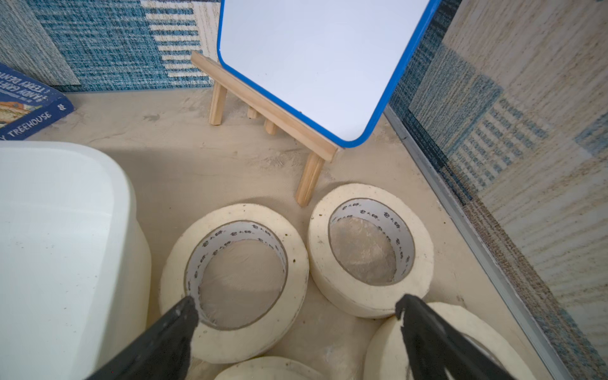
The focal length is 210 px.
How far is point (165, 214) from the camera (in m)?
0.23
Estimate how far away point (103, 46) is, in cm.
33.9
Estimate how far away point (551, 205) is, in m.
0.23
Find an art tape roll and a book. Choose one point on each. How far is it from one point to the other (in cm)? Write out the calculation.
Art tape roll: at (239, 222), depth ≈ 19.7 cm
Book: at (49, 106), depth ≈ 28.8 cm
Gap in the image plane ≈ 31.3 cm
Depth gap = 28.8 - 19.7 = 9.1 cm
Straight-line distance = √(gap in the image plane² + depth gap²) = √(31.3² + 9.1²) = 32.6 cm
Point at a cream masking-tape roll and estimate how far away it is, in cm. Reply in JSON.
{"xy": [387, 362], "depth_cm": 14.8}
